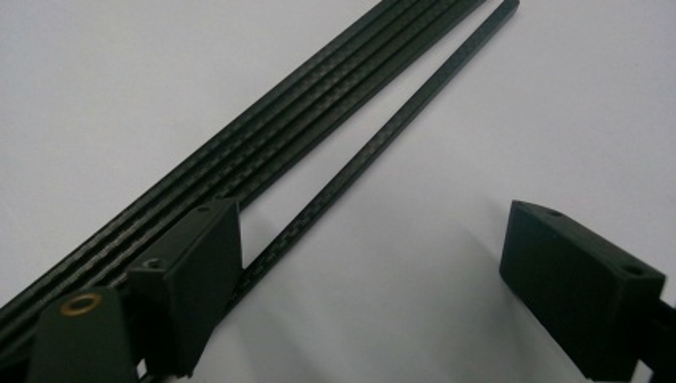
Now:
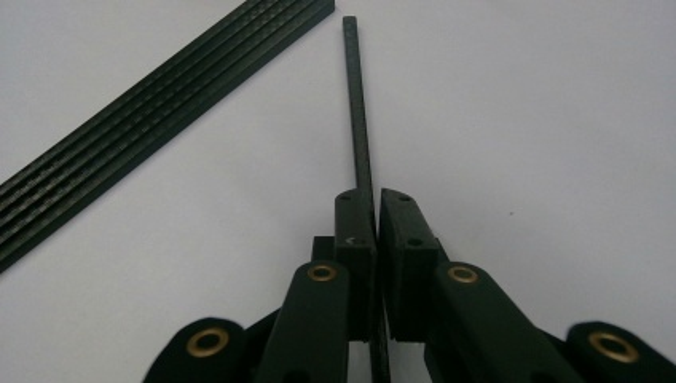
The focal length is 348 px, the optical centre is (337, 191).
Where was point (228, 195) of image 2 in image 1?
[425, 174]
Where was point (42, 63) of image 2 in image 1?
[201, 37]
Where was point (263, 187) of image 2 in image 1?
[461, 167]
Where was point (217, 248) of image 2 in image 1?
[425, 227]
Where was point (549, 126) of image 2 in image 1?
out of view
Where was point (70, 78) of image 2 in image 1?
[233, 53]
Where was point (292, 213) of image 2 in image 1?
[497, 194]
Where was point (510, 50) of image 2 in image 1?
out of view
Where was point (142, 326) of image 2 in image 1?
[362, 306]
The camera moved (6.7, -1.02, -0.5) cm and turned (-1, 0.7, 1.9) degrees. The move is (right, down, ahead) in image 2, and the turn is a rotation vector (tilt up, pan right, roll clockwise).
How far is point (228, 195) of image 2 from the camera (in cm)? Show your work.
Match in image 1: (425, 174)
Lens distortion: small
Without the rotation = (425, 174) rotated by (1, -0.7, -1.9) degrees = (420, 165)
Disparity in x = 420 − 228 = 192 px
Pixels from centre = 420 − 337 = 83 px
Depth = (focal length × move right − pixels from centre × move ahead) ÷ disparity = (348 × 6.7 − 83 × (-0.5)) ÷ 192 = (2331.6 − (-41.5)) ÷ 192 = 2373.1 ÷ 192 = 12.4 cm
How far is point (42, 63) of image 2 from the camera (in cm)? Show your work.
Match in image 1: (201, 37)
Lens distortion: small
Without the rotation = (201, 37) rotated by (1, -0.7, -1.9) degrees = (190, 34)
Disparity in x = 190 − 42 = 148 px
Pixels from centre = 190 − 337 = -147 px
Depth = (focal length × move right − pixels from centre × move ahead) ÷ disparity = (348 × 6.7 − (-147) × (-0.5)) ÷ 148 = (2331.6 − 73.5) ÷ 148 = 2258.1 ÷ 148 = 15.3 cm
